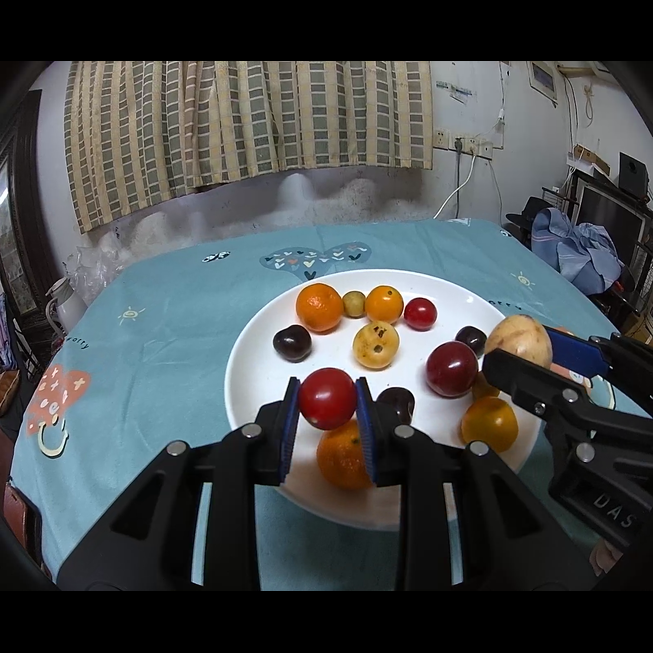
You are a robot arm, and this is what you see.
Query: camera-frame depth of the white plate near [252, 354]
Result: around 8.0 in
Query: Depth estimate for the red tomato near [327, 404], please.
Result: around 4.1 in
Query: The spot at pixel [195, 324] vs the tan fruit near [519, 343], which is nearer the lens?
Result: the tan fruit near [519, 343]
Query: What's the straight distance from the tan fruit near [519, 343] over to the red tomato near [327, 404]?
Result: around 3.6 in
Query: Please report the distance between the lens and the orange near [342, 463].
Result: around 4.6 in
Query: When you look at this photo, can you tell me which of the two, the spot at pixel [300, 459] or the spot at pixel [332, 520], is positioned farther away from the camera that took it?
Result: the spot at pixel [300, 459]
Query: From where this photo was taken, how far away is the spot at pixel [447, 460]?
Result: around 2.6 in
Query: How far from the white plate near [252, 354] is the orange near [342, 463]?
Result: around 4.7 in
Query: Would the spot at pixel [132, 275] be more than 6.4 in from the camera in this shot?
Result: yes
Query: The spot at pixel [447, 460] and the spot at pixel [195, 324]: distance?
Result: around 11.1 in
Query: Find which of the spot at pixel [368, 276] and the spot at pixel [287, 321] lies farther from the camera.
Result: the spot at pixel [368, 276]
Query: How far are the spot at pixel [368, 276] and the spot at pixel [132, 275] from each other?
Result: around 18.2 in
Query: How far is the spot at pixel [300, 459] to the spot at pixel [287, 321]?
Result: around 5.3 in
